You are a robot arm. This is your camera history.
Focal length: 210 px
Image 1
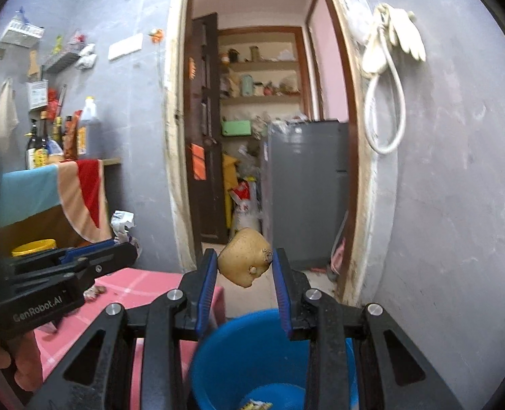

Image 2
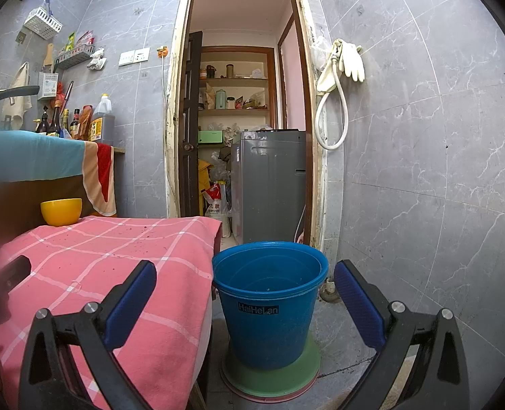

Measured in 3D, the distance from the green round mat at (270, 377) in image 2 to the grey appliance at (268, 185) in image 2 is 1.09 m.
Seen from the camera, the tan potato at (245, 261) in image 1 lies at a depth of 0.12 m.
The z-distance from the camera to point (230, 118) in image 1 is 1.86 m.
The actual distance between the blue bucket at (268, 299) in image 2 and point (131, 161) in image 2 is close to 0.85 m.
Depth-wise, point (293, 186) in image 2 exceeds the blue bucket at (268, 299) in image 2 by 1.03 m.
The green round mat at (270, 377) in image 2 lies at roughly 0.40 m from the camera.
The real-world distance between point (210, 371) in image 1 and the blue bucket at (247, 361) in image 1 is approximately 0.13 m.
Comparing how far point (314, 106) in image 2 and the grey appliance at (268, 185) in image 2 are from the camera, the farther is the grey appliance at (268, 185) in image 2.
